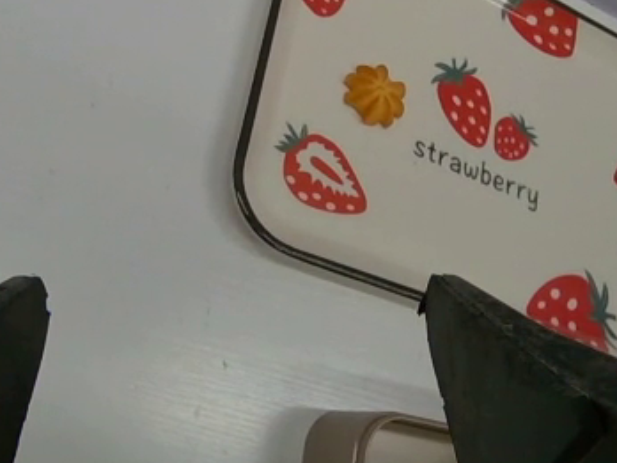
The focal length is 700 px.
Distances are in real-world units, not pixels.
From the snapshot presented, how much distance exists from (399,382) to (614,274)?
0.673 feet

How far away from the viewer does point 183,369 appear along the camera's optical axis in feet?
1.17

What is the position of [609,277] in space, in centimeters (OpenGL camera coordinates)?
(21.7, -3.3, -51.6)

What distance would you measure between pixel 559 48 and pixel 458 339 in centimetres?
47.5

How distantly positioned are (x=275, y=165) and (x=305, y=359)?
0.366ft

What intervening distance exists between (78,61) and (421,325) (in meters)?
0.25

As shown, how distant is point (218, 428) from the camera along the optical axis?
14.13 inches

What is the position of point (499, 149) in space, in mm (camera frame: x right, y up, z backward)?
(133, 57, -493)

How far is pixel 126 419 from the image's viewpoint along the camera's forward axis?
13.29 inches

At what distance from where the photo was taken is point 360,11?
1.508ft

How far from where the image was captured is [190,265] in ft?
1.21

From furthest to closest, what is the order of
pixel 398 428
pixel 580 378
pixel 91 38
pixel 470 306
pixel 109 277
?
pixel 398 428 > pixel 91 38 > pixel 109 277 > pixel 470 306 > pixel 580 378

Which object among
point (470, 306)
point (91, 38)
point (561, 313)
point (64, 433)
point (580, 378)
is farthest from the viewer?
point (561, 313)

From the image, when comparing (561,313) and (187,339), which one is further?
(561,313)

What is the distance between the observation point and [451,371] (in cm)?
13.6

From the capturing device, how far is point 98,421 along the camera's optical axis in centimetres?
33.1

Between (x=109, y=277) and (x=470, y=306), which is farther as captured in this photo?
(x=109, y=277)

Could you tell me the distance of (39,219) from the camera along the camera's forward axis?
13.29 inches

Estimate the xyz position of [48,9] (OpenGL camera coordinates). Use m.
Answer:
(-0.140, 0.120, -0.362)

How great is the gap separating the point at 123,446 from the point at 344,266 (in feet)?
0.51

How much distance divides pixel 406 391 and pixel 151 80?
0.23 metres

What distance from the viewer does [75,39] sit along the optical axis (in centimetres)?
36.5

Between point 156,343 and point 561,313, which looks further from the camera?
point 561,313
